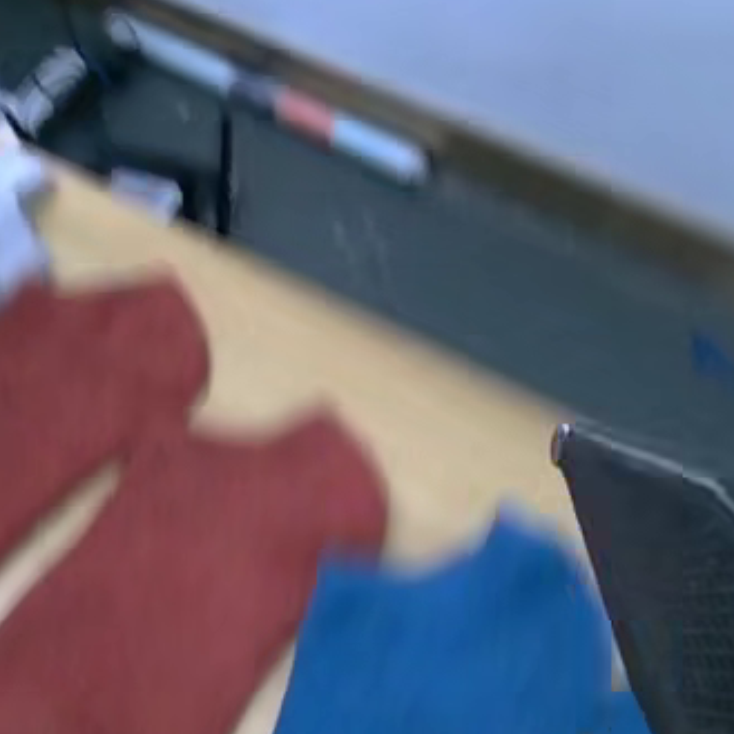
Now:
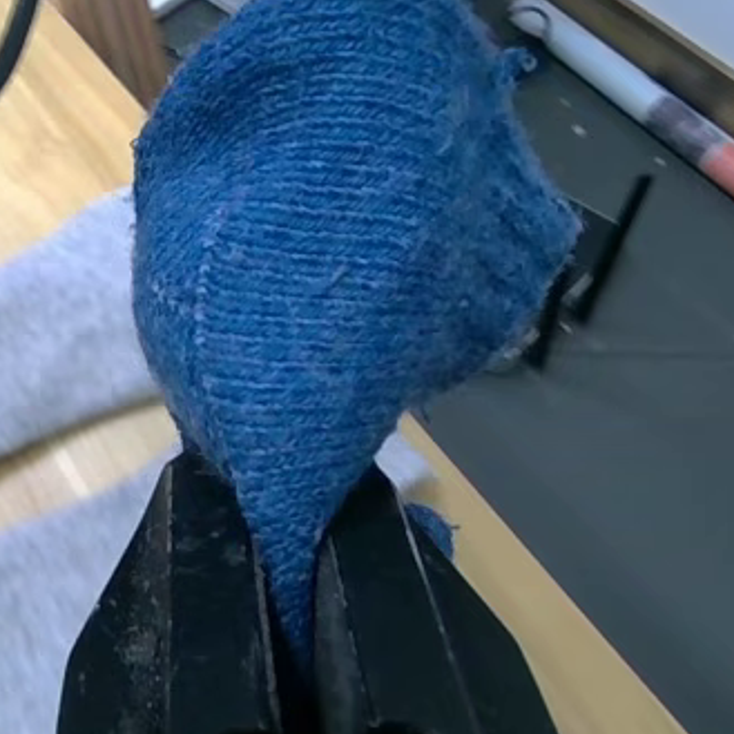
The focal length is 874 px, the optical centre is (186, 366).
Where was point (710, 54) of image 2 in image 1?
[258, 35]
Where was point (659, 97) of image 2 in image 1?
[234, 75]
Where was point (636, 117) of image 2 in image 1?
[221, 94]
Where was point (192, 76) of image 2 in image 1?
moved
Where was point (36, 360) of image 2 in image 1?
out of view
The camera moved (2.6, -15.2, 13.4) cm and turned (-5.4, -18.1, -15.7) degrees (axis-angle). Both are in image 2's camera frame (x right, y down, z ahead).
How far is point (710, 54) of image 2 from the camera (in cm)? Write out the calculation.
Same point in image 1: (258, 35)
Lens distortion: too large to triangulate
Depth by eye ≈ 105.8 cm
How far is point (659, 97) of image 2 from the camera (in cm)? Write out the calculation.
Same point in image 1: (234, 75)
Lens distortion: small
Corrected for the turn = (234, 75) rotated by (5.4, 18.1, 15.7) degrees = (633, 18)
Parallax in y = 18 − 97 = -79 px
Pixels from centre = 18 − 366 = -348 px
Depth = (focal length × move down − pixels from centre × move ahead) ÷ parallax = (874 × (-15.2) − (-348) × 13.4) ÷ (-79) = (-13284.8 − (-4663.2)) ÷ (-79) = -8621.6 ÷ (-79) = 109.1 cm
